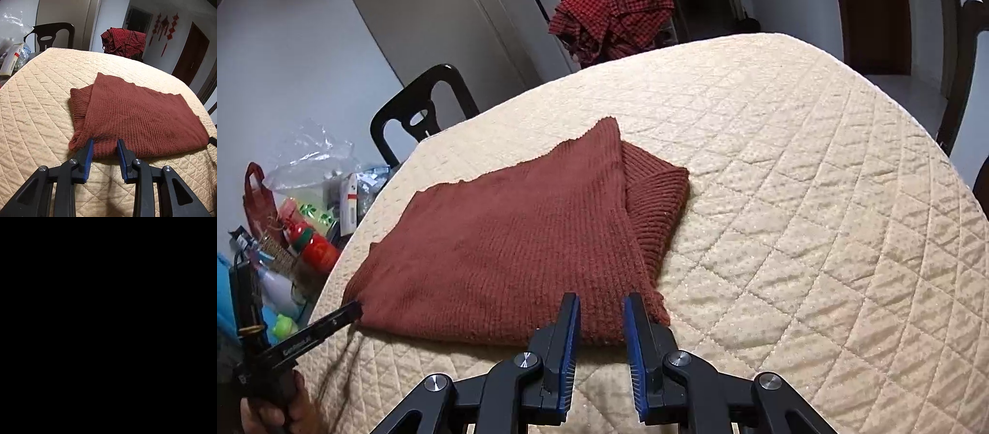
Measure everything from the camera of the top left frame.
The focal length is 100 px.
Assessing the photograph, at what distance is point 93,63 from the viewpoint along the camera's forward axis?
0.369m

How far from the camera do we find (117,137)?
0.140 m

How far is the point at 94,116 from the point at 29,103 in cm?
14.0

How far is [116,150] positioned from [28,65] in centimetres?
41.1

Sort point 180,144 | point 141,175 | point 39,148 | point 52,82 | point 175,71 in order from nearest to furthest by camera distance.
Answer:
point 141,175
point 39,148
point 180,144
point 52,82
point 175,71

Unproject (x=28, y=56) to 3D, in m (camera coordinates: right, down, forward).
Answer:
(-0.342, -0.234, 0.301)

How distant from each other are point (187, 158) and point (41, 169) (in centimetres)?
25.1

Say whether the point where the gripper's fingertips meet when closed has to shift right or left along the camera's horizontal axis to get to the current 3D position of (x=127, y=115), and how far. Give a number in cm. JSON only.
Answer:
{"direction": "right", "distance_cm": 3.9}

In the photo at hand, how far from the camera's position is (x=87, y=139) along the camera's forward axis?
12.7cm

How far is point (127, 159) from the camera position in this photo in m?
0.081

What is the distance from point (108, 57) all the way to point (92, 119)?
0.431m

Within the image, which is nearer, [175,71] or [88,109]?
[88,109]

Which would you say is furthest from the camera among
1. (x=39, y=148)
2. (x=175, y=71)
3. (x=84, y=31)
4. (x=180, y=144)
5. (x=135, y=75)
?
(x=175, y=71)

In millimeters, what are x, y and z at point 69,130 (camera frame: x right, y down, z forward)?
(-60, 33, 150)

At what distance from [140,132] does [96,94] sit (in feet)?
0.354

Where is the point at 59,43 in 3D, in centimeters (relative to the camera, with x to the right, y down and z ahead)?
(-35.5, -49.3, 59.8)

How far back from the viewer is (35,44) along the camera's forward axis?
75.1cm

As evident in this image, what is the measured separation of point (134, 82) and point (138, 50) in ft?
2.993

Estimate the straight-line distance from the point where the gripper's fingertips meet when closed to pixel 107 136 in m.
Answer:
0.012

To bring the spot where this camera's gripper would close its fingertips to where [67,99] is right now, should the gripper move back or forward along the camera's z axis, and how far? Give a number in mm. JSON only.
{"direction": "forward", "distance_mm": 69}

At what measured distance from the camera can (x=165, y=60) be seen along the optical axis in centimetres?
219.1

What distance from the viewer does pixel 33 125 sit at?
135mm

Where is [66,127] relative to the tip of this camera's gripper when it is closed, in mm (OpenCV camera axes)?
(-60, -13, 24)

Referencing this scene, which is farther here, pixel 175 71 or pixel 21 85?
pixel 175 71

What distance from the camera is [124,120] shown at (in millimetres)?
164

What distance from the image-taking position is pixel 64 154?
0.392ft

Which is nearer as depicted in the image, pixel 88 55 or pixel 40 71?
pixel 40 71
